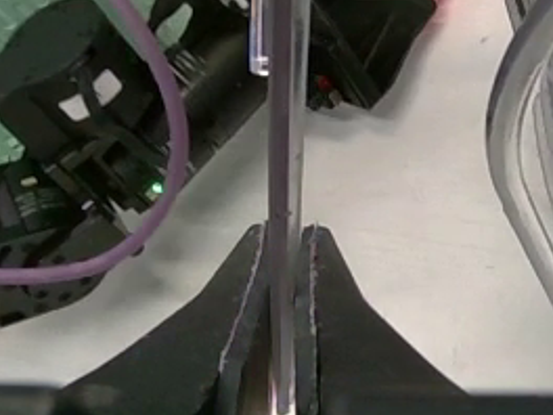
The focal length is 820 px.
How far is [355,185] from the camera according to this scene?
0.470 meters

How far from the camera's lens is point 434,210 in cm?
43.7

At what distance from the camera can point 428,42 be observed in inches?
19.63

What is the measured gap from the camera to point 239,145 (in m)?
0.527

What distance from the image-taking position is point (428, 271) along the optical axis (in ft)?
1.381

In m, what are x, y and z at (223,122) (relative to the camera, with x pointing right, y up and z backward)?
(-0.026, 0.043, -0.414)

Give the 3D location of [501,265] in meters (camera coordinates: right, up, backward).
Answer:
(0.112, -0.028, -0.403)

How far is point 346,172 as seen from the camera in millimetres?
477

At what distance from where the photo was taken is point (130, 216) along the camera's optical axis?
0.437 m

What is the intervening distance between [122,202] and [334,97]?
134 mm

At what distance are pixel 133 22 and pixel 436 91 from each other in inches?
7.33

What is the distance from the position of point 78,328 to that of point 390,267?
0.663 ft

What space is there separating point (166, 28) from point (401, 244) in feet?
0.571

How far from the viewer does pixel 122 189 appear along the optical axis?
0.409 m

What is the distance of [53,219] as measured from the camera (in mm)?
415

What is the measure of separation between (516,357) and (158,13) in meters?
0.250

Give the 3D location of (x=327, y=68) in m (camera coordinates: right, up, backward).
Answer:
(0.029, 0.077, -0.448)
